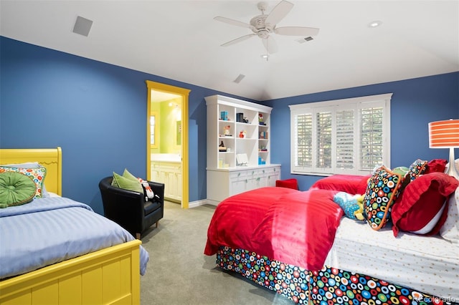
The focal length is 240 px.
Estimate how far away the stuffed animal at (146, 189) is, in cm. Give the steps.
Opposite edges: (138, 177), (148, 201)
Real size ≈ 36.7 cm
Apparent size = √((148 − 138)² + (201 − 177)²) = 26 px
Depth = focal length × real size / apparent size = 240 × 36.7 / 26 = 338.8 cm
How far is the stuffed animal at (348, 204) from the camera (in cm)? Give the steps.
Opposite edges: (333, 199), (363, 199)
Real size ≈ 25.0 cm
Apparent size = 363 − 333 = 30 px
Depth = focal length × real size / apparent size = 240 × 25.0 / 30 = 200.0 cm
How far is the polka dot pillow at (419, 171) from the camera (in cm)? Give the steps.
Opposite edges: (408, 174), (427, 161)
Real size ≈ 19.1 cm
Apparent size = √((427 − 408)² + (174 − 161)²) = 23 px
Depth = focal length × real size / apparent size = 240 × 19.1 / 23 = 199.3 cm
